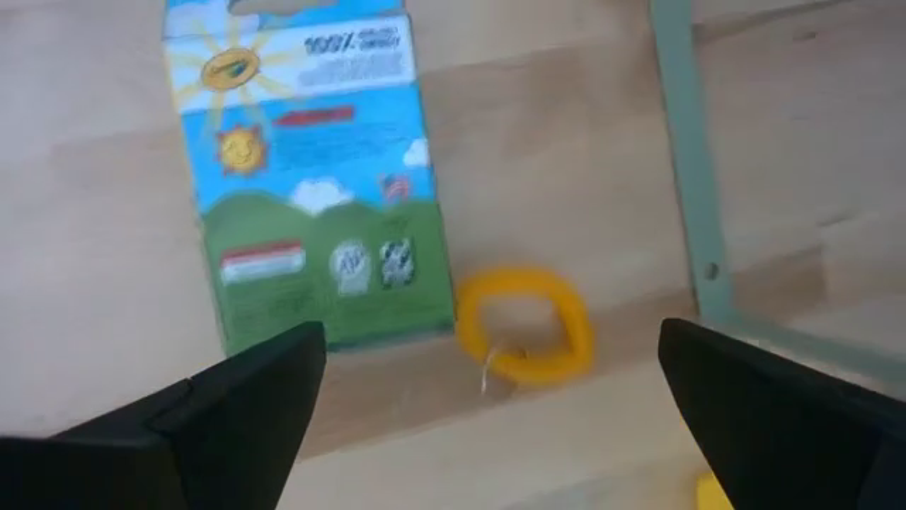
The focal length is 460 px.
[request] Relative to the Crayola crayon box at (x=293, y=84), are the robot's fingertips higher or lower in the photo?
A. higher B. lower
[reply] B
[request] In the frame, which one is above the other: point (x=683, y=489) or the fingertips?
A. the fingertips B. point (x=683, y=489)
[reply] A
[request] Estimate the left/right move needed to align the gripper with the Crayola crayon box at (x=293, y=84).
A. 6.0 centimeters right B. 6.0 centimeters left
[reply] B
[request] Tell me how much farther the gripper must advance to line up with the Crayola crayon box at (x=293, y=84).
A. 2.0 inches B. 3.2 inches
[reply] A
